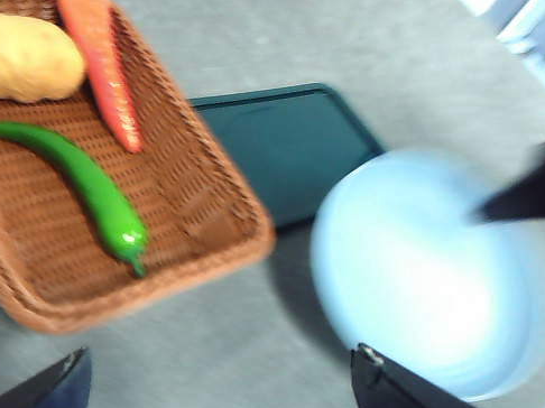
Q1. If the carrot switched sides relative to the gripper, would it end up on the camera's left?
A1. no

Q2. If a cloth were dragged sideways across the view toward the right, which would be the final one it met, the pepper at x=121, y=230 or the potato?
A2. the pepper

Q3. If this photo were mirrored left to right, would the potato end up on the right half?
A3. yes

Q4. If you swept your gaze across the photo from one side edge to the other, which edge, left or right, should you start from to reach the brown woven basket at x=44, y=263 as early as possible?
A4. left

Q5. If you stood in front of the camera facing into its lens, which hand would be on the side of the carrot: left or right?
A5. right

